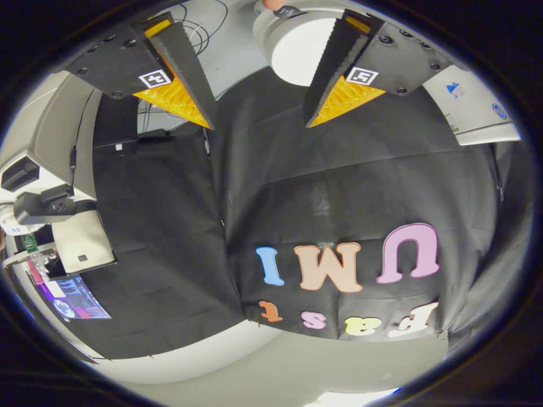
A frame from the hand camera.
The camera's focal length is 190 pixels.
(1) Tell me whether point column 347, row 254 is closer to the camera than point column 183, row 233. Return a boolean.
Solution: True
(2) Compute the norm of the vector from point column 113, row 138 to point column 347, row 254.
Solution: 1042 mm.
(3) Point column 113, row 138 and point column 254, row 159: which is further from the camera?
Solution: Point column 254, row 159.
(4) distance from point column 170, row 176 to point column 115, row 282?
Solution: 877 mm.
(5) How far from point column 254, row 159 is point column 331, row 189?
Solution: 427 mm.
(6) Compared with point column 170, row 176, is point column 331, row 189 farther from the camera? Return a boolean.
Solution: False
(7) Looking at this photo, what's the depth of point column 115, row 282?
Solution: 712 mm.
